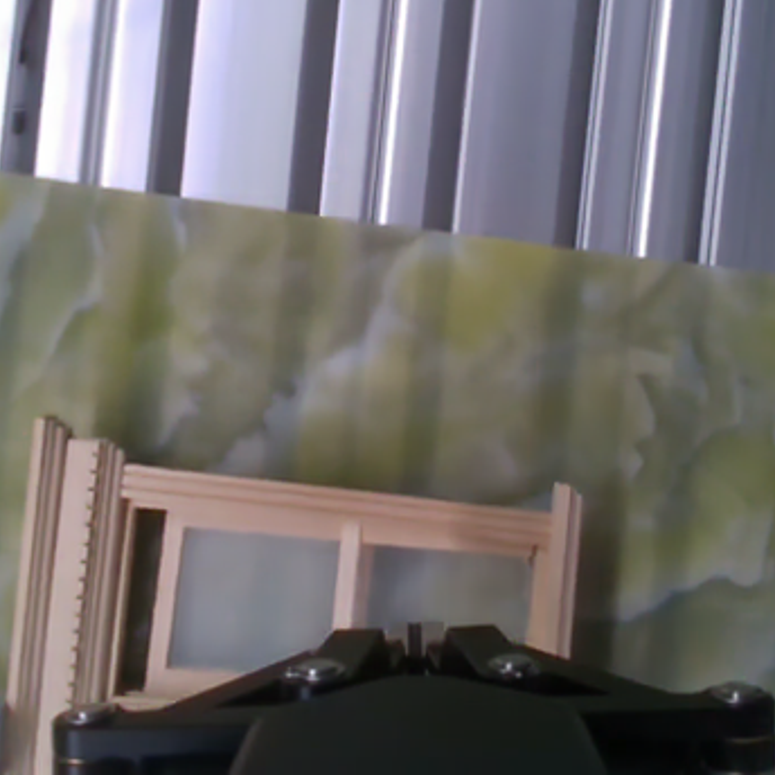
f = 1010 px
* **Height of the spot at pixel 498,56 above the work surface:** 0.0 centimeters
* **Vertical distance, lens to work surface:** 29.8 centimeters
